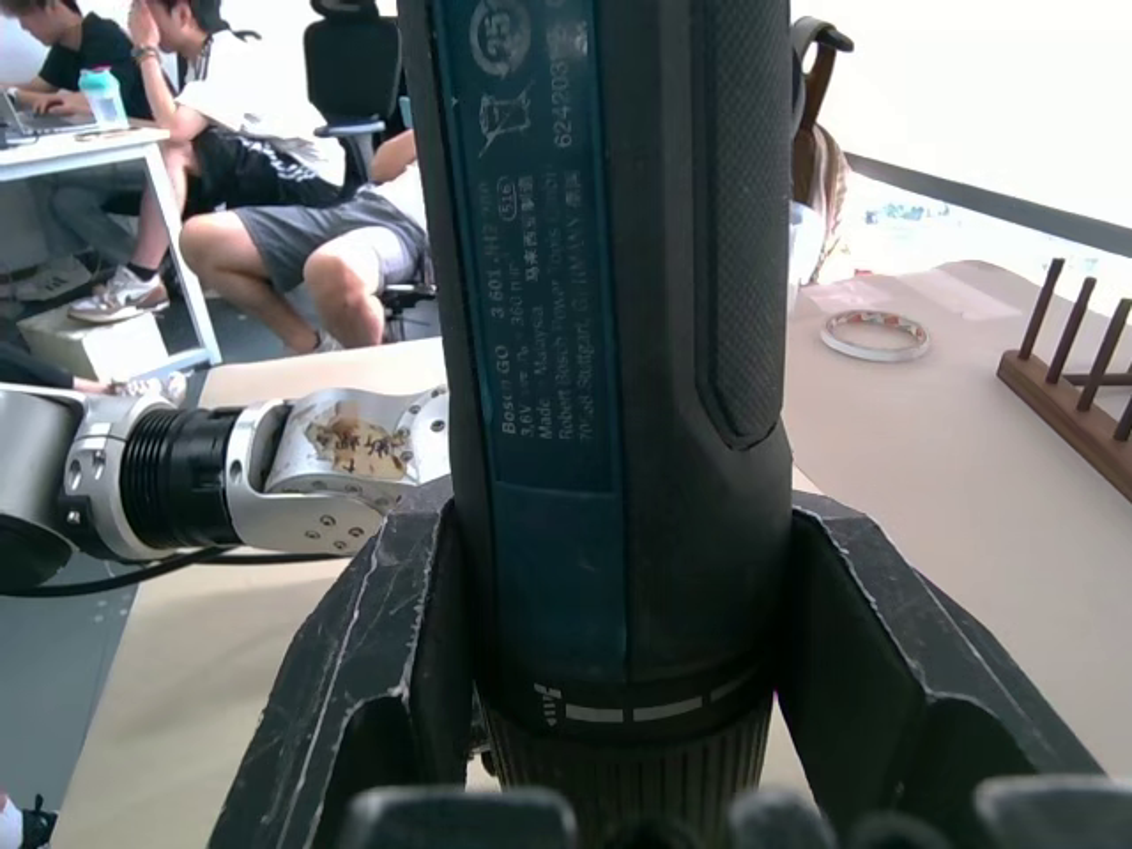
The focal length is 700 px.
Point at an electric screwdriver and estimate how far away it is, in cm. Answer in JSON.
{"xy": [604, 140], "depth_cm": 5.7}
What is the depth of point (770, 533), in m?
0.072
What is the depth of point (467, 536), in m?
0.076
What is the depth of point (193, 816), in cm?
26.6
